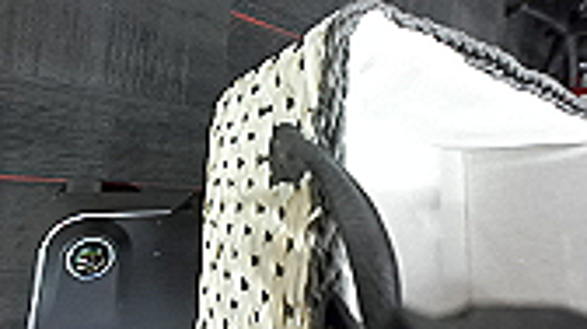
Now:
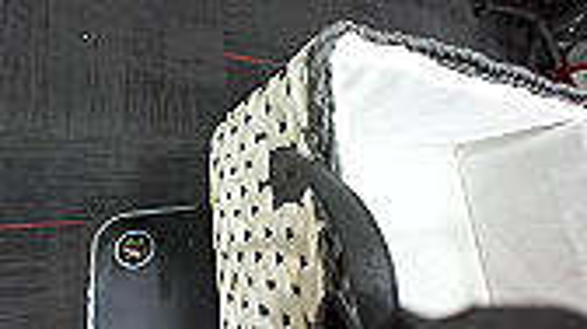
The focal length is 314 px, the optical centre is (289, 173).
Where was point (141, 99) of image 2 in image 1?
[126, 49]
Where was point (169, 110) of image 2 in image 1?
[157, 67]
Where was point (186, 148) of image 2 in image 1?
[172, 113]
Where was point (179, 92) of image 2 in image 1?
[172, 48]
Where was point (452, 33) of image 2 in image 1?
[479, 29]
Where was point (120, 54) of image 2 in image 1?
out of view
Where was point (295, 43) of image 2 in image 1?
[312, 12]
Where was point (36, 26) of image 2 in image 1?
out of view
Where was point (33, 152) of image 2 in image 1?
out of view
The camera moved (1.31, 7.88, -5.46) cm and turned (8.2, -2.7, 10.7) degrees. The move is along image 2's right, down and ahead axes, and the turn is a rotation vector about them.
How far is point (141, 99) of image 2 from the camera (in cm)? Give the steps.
In image 1: (126, 49)
Lens distortion: small
Corrected for the turn = (126, 49) rotated by (-8.2, 2.7, -10.7) degrees = (135, 129)
Parallax in y = 129 - 99 = 30 px
Pixels from centre = 129 - 173 = -44 px
Depth = (focal length × move down - pixels from centre × move ahead) / parallax = (314 × 7.88 - (-44) × (-5.46)) / 30 = (2474.32 - 240.24) / 30 = 2234.08 / 30 = 74.5 cm
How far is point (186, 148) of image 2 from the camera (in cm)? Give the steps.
In image 1: (172, 113)
Lens distortion: small
Corrected for the turn = (172, 113) rotated by (-8.2, 2.7, -10.7) degrees = (185, 180)
Parallax in y = 180 - 148 = 32 px
Pixels from centre = 180 - 173 = 7 px
Depth = (focal length × move down - pixels from centre × move ahead) / parallax = (314 × 7.88 - 7 × (-5.46)) / 32 = (2474.32 - (-38.22)) / 32 = 2512.54 / 32 = 78.5 cm
